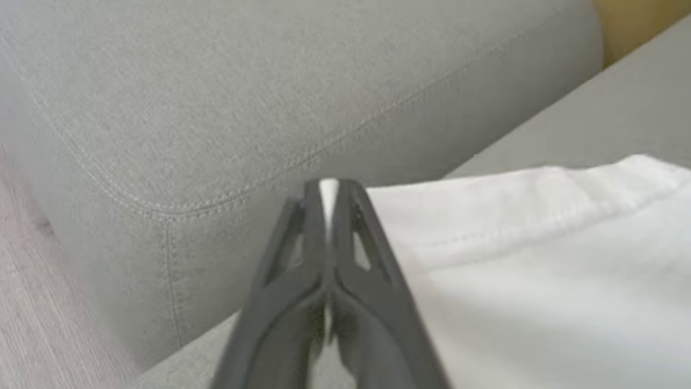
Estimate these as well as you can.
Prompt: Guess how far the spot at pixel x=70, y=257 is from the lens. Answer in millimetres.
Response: roughly 482 mm

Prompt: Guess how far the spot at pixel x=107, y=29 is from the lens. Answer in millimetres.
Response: roughly 501 mm

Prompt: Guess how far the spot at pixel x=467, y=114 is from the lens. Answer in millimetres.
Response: roughly 492 mm

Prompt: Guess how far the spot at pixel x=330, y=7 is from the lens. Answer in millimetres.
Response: roughly 506 mm

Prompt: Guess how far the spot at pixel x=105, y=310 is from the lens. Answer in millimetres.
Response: roughly 455 mm

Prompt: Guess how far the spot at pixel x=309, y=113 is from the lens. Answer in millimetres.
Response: roughly 429 mm

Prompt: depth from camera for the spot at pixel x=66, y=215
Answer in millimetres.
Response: roughly 454 mm

